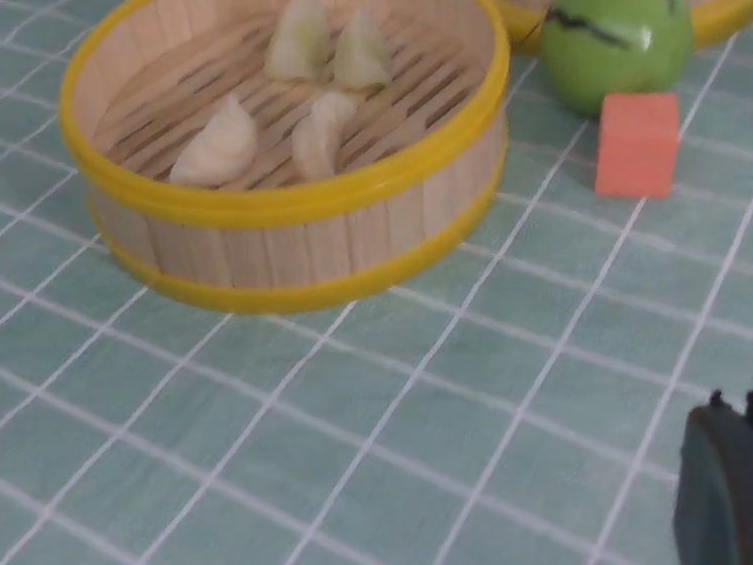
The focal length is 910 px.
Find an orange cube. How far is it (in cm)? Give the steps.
Position in the image: (641, 114)
Edges: (635, 196), (640, 94)
Apparent size = √((640 - 635)² + (196 - 94)²) = 102 px
Real size ≈ 5.0 cm
Depth = focal length · real size / apparent size = 910 · 5.0 / 102 = 44.6 cm
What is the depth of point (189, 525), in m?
0.35
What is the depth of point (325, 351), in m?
0.40
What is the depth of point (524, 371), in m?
0.39
